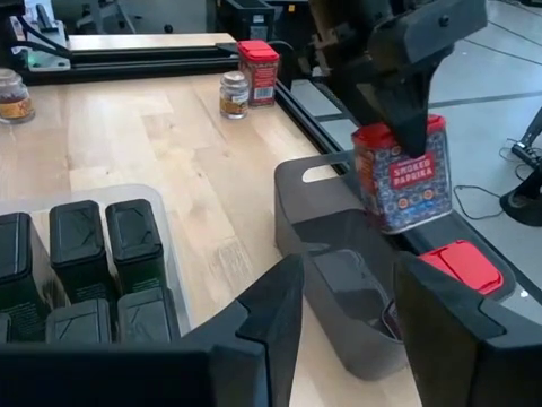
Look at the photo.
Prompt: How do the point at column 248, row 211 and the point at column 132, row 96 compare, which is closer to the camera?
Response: the point at column 248, row 211

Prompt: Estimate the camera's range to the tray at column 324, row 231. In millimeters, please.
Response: 400 millimetres

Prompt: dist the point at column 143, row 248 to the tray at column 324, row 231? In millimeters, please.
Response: 205 millimetres

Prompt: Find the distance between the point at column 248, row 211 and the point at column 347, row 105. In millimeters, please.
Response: 169 millimetres

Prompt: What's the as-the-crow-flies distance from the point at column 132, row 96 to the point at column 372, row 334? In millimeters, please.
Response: 491 millimetres

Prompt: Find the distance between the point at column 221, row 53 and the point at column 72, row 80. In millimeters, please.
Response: 247 millimetres

